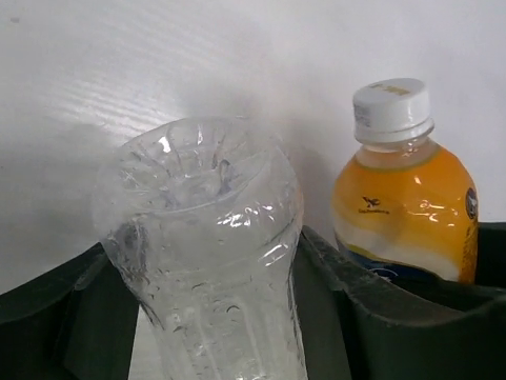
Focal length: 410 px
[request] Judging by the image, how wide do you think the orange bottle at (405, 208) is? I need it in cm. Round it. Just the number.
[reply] 5
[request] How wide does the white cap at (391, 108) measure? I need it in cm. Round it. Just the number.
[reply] 3
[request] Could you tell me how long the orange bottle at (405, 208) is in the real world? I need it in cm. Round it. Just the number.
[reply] 8
